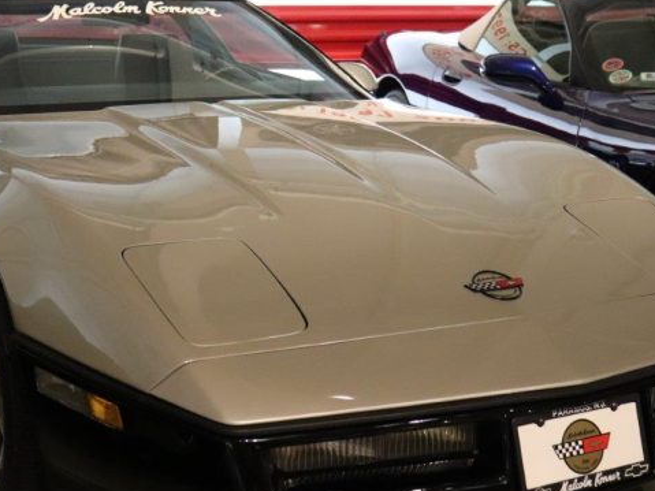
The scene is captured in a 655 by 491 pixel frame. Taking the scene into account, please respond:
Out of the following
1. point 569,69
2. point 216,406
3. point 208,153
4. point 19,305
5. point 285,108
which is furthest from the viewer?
point 569,69

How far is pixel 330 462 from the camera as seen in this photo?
1.87 m

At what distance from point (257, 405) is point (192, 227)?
51cm

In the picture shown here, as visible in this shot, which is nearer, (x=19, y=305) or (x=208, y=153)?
(x=19, y=305)

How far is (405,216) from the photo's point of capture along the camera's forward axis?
235 centimetres

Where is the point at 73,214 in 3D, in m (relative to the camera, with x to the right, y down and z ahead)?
(-0.47, -0.06, 2.20)

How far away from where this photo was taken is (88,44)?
10.6 ft

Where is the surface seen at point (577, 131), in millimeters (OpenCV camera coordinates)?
(780, -354, 3793)

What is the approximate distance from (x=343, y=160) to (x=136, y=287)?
747 mm

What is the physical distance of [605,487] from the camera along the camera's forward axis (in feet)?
6.73

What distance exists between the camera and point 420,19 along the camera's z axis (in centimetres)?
685

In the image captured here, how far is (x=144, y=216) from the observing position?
223 centimetres

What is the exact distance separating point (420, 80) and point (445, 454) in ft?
9.50

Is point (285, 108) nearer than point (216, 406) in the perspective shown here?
No

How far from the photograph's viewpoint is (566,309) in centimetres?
214

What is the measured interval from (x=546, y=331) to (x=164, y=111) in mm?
1314

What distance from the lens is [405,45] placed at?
4.91m

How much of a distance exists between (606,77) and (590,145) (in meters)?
0.31

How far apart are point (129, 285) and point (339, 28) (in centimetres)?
477

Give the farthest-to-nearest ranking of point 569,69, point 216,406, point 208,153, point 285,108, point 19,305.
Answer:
point 569,69 > point 285,108 > point 208,153 > point 19,305 > point 216,406

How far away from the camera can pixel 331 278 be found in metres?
2.11

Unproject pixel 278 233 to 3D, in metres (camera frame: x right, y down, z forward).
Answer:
(-0.09, -0.02, 2.23)

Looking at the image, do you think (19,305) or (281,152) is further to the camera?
(281,152)
